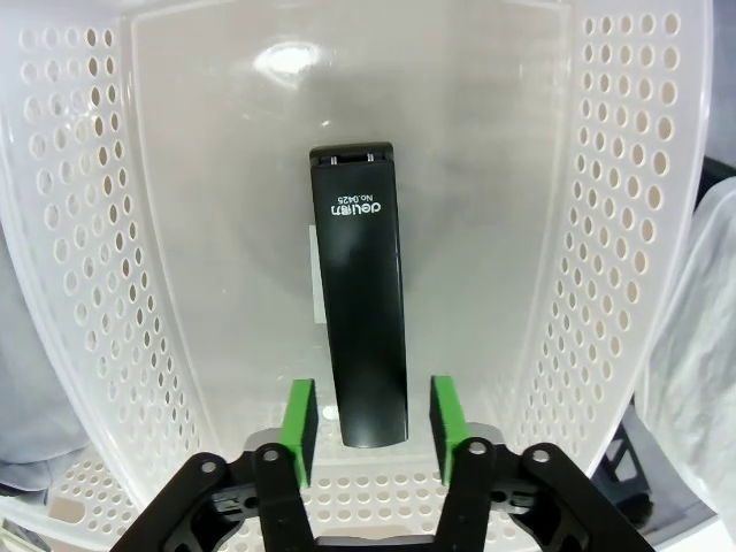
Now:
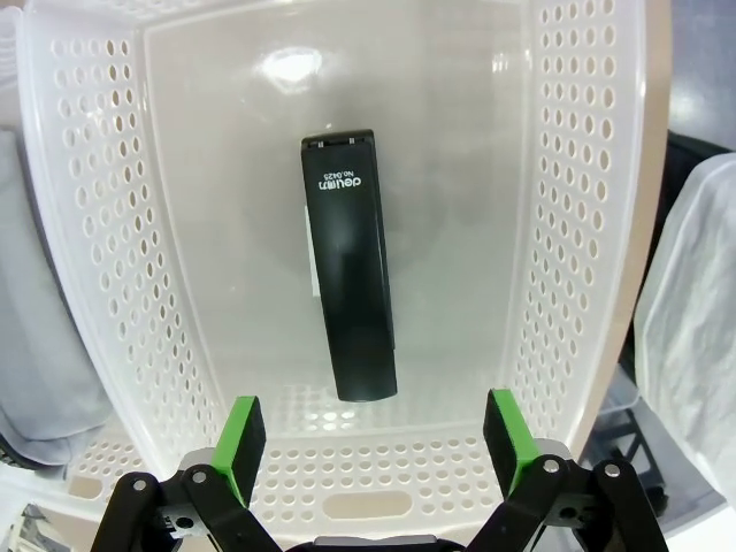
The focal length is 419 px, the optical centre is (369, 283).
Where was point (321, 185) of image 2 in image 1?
[334, 210]
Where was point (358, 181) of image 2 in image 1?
[377, 207]
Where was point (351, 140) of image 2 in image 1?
[369, 157]
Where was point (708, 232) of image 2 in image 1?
[721, 257]
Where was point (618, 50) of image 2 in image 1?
[680, 76]
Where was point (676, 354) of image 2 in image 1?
[681, 379]
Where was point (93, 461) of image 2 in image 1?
[75, 482]
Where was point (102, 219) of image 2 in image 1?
[78, 237]
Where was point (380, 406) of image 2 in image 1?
hidden
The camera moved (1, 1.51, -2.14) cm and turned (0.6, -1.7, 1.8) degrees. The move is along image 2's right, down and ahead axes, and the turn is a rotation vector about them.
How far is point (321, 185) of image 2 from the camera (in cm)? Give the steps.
Same point in image 1: (334, 210)
Lens distortion: small
With the camera's turn undone = (334, 210) rotated by (-0.6, 1.7, -1.8) degrees = (344, 216)
Disparity in y = 216 - 185 = 31 px
Pixels from centre = 216 - 283 = -67 px
Depth = (focal length * move down - pixels from centre * move ahead) / disparity = (419 * 1.51 - (-67) * (-2.14)) / 31 = (632.69 - 143.38) / 31 = 489.31 / 31 = 15.8 cm
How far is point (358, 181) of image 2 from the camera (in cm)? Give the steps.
Same point in image 1: (377, 207)
Lens distortion: small
With the camera's turn undone = (377, 207) rotated by (-0.6, 1.7, -1.8) degrees = (387, 211)
Disparity in y = 211 - 181 = 30 px
Pixels from centre = 211 - 283 = -72 px
Depth = (focal length * move down - pixels from centre * move ahead) / disparity = (419 * 1.51 - (-72) * (-2.14)) / 30 = (632.69 - 154.08) / 30 = 478.61 / 30 = 16.0 cm
